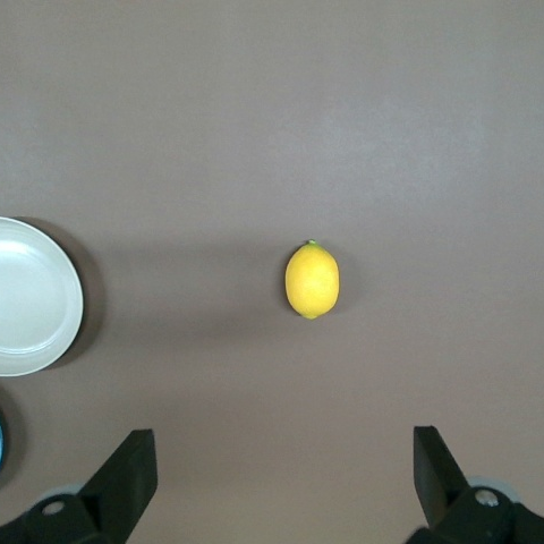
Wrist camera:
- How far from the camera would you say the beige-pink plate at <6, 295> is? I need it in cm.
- The range from the camera to the beige-pink plate at <6, 295> is 54 cm.
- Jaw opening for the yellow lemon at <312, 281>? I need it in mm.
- The estimated width of the yellow lemon at <312, 281> is 74 mm.
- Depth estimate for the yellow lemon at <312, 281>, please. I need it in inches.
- The yellow lemon at <312, 281> is at a depth of 19 in.
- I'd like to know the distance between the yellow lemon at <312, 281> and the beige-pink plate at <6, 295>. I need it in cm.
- The yellow lemon at <312, 281> and the beige-pink plate at <6, 295> sit about 38 cm from each other.
